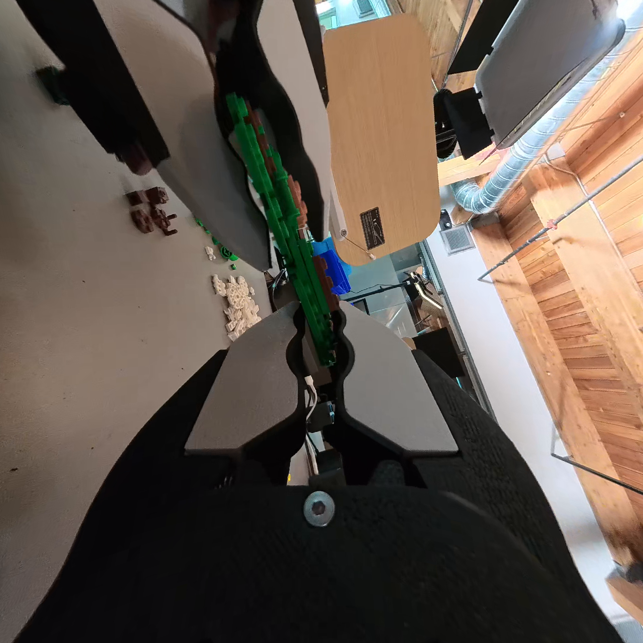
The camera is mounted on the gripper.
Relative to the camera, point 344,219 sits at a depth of 48cm.
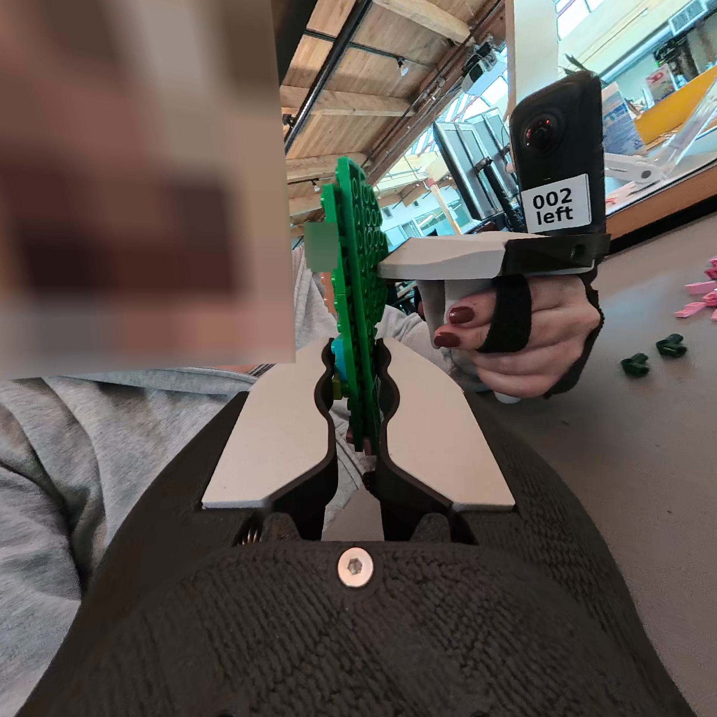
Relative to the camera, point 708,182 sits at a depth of 35cm.
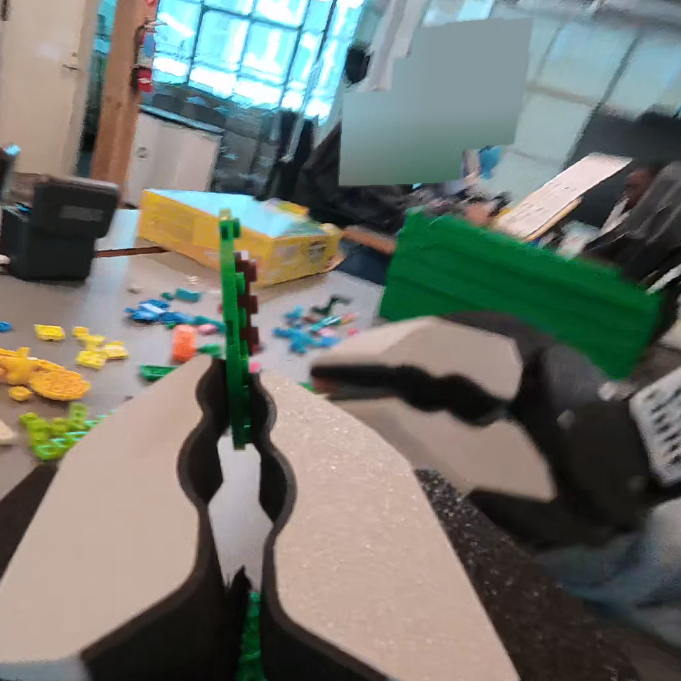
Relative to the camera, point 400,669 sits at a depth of 6cm.
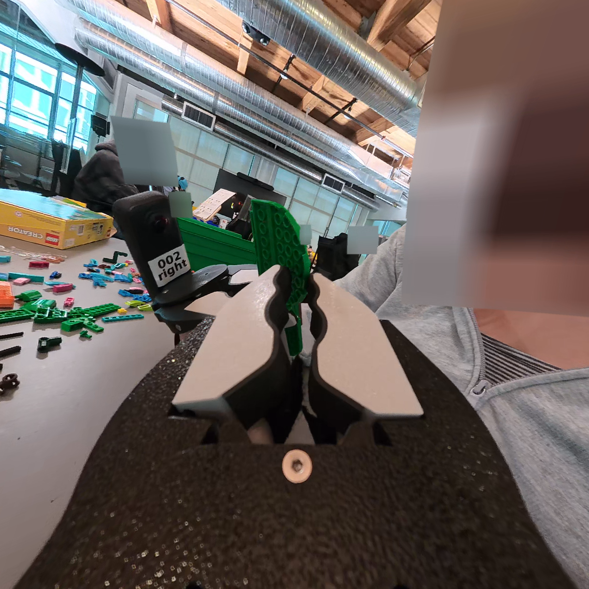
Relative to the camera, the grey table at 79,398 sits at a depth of 19cm.
